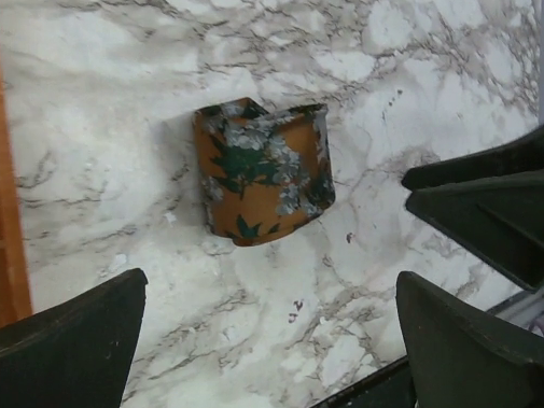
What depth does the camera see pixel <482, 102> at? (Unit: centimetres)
Pixel <482, 102> sits about 52.6 cm away.
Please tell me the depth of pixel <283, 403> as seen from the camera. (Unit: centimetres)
Roughly 33.2 cm.
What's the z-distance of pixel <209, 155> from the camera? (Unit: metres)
Approximately 0.245 m.
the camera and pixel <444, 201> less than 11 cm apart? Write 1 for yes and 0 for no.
0
